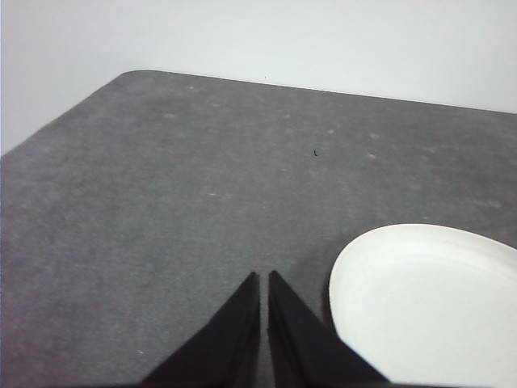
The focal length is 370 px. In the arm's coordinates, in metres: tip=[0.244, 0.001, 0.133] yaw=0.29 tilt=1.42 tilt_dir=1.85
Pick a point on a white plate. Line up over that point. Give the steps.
White plate: pixel (428, 304)
Where the gripper would land: below the picture
Error right in the picture ≈ 0.137 m
Error up in the picture ≈ 0.116 m
Picture right, in the arm's axes = (cos(yaw), sin(yaw)) = (cos(0.29), sin(0.29)) = (0.958, 0.286)
Picture up, in the arm's axes = (-sin(yaw), cos(yaw)) = (-0.286, 0.958)
Move = error right × picture right + error up × picture up = 0.137 × (0.958, 0.286) + 0.116 × (-0.286, 0.958) = (0.098, 0.150) m
Goal = tip + move = (0.244, 0.001) + (0.098, 0.150) = (0.342, 0.151) m
Distance to move = √(0.098² + 0.150²) = 0.179 m
Lined up to begin with (within 0.02 m)? 0.179 ≥ 0.02, so no
